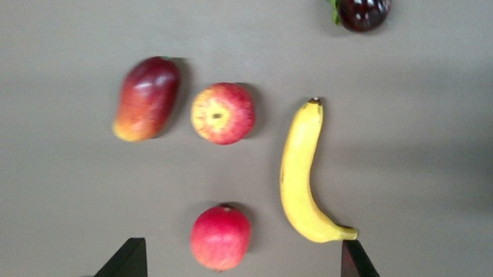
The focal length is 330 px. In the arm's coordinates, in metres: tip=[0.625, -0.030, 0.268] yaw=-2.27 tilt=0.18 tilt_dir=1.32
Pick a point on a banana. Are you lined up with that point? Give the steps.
Banana: at (308, 221)
Going straight down, the gripper lands at: (288, 150)
Offset right in the picture ≈ 0.023 m
Offset up in the picture ≈ -0.090 m
Picture right, in the arm's axes = (cos(yaw), sin(yaw)) = (cos(-2.27), sin(-2.27)) = (-0.644, -0.765)
Picture up, in the arm's axes = (-sin(yaw), cos(yaw)) = (0.765, -0.644)
Move = offset right × picture right + offset up × picture up = 0.023 × (-0.644, -0.765) + (-0.090) × (0.765, -0.644) = (-0.084, 0.040) m
New position = tip + move = (0.625, -0.030) + (-0.084, 0.040) = (0.541, 0.010) m
Length of the move = √((-0.084)² + 0.040²) = 0.093 m
Lined up (within 0.02 m)? 0.093 ≥ 0.02, so no
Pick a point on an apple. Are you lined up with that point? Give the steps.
Apple: at (222, 109)
Going straight down, the gripper lands at: (288, 150)
Offset right in the picture ≈ -0.071 m
Offset up in the picture ≈ 0.052 m
Picture right, in the arm's axes = (cos(yaw), sin(yaw)) = (cos(-2.27), sin(-2.27)) = (-0.644, -0.765)
Picture up, in the arm's axes = (-sin(yaw), cos(yaw)) = (0.765, -0.644)
Move = offset right × picture right + offset up × picture up = -0.071 × (-0.644, -0.765) + 0.052 × (0.765, -0.644) = (0.086, 0.021) m
New position = tip + move = (0.625, -0.030) + (0.086, 0.021) = (0.711, -0.009) m
Length of the move = √(0.086² + 0.021²) = 0.089 m
Lined up (within 0.02 m)? 0.089 ≥ 0.02, so no
